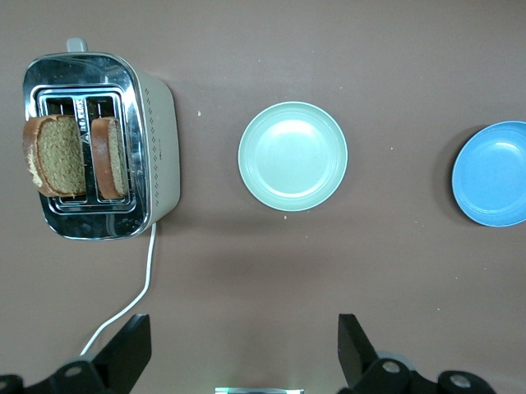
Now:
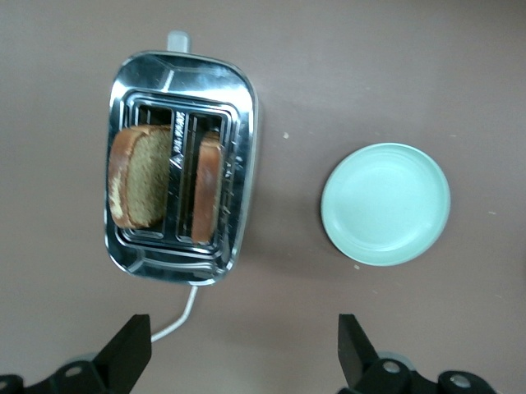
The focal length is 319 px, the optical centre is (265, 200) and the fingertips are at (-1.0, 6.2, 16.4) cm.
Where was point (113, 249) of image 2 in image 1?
[50, 220]
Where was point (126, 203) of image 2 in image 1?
[43, 173]
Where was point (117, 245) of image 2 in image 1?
[52, 216]
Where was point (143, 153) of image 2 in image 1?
[53, 135]
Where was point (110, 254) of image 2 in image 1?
[49, 225]
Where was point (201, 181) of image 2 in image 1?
[95, 144]
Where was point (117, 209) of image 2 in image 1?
[37, 179]
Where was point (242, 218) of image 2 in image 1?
[148, 177]
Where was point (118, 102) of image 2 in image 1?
[30, 100]
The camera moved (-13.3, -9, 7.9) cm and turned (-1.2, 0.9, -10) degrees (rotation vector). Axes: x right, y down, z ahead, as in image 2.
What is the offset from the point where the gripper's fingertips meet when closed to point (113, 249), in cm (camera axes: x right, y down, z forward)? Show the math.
In image 1: (50, 220)
Lens distortion: small
With the camera's turn undone = (50, 220) rotated by (1.2, -0.9, 10) degrees = (43, 175)
Shift in y = 175 - 249 = -74 px
Pixels from centre = 175 - 200 = -25 px
Depth = (focal length * move down - pixels from centre * move ahead) / shift = (319 * (-9) - (-25) * 7.9) / (-74) = (-2871 - (-197.5)) / (-74) = -2673.5 / (-74) = 36.1 cm
Right of the camera ~ -17.4 cm
Down from the camera ~ 5.5 cm
Offset = (right, down, depth) - fingertips = (-17.4, 5.5, 36.1) - (-1.0, 6.2, 16.4) = (-16.4, -0.7, 19.7) cm
Is that point where the fingertips would close? no
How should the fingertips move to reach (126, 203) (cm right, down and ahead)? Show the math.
In image 1: (43, 173)
Lens distortion: small
With the camera's turn undone = (43, 173) rotated by (1.2, -0.9, 10) degrees = (44, 127)
Shift in x = 44 - 126 = -82 px
Pixels from centre = 44 - 265 = -221 px
Depth = (focal length * move right - pixels from centre * move ahead) / shift = (319 * (-13.3) - (-221) * 7.9) / (-82) = (-4242.7 - (-1745.9)) / (-82) = -2496.8 / (-82) = 30.4 cm
Right of the camera ~ -13.4 cm
Down from the camera ~ 0.3 cm
Offset = (right, down, depth) - fingertips = (-13.4, 0.3, 30.4) - (-1.0, 6.2, 16.4) = (-12.4, -5.9, 14.0) cm
Is that point where the fingertips would close? no
